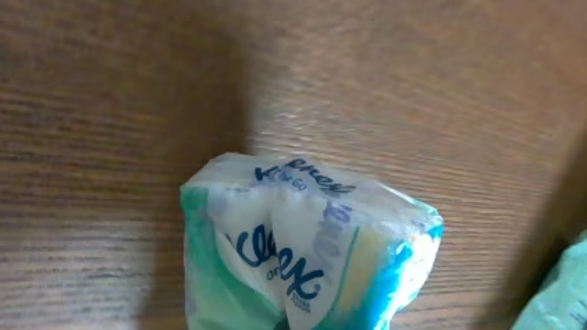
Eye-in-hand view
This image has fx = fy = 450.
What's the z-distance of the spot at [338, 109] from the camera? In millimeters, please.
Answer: 126 mm
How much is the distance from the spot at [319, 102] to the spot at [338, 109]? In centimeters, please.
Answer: 0.7 cm
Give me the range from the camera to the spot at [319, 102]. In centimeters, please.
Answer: 12.2 cm
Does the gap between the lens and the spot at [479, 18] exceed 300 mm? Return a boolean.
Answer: False
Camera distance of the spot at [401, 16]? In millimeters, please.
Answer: 130 mm
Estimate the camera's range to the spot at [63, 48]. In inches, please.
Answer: 3.4 in
